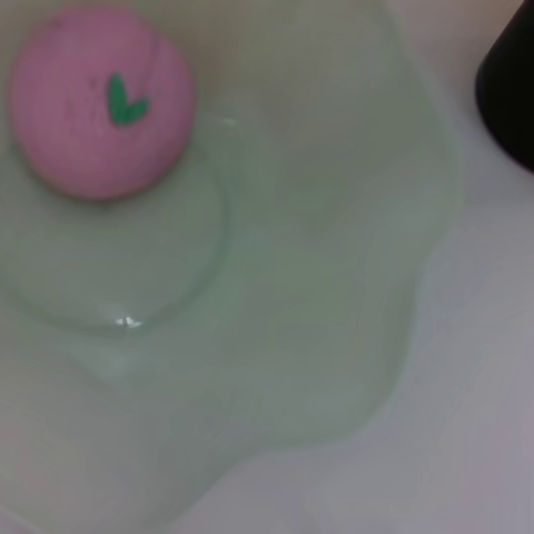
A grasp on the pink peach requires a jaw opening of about 6.3 cm.
